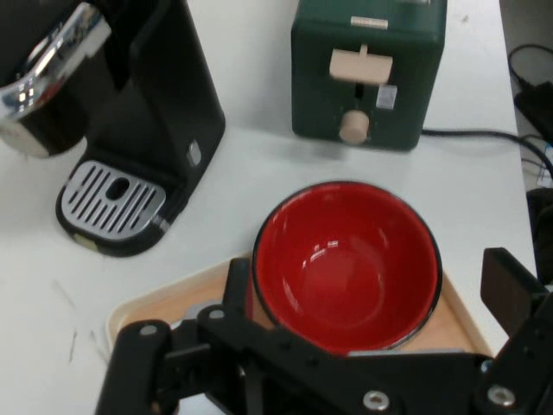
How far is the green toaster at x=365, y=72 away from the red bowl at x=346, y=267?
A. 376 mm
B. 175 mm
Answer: B.
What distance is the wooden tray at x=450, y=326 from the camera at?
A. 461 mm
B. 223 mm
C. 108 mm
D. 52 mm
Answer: A.
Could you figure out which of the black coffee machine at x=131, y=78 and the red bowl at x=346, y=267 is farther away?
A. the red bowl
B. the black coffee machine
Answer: A.
